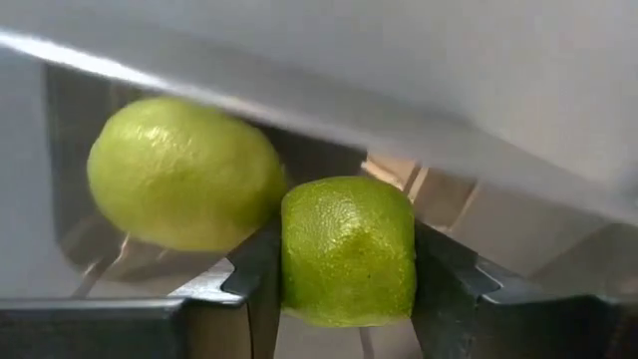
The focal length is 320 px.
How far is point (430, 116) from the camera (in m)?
0.140
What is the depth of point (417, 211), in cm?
16.0
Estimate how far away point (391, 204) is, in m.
0.087
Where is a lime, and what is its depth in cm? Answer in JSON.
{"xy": [186, 183], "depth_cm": 9.3}
